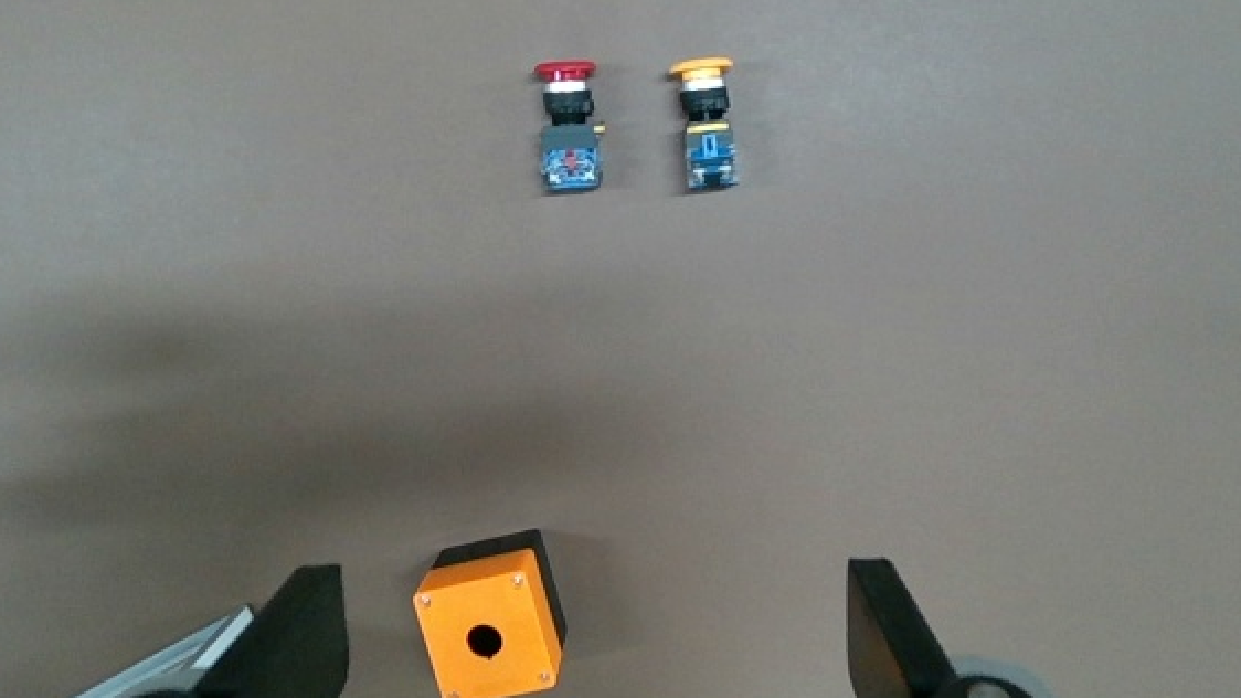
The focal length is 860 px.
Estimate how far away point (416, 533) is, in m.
0.578
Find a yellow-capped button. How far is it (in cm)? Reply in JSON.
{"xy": [703, 129], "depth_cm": 50.6}
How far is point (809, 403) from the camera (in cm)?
56.0
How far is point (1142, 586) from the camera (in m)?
0.569
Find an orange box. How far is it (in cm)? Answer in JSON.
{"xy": [489, 621], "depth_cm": 51.6}
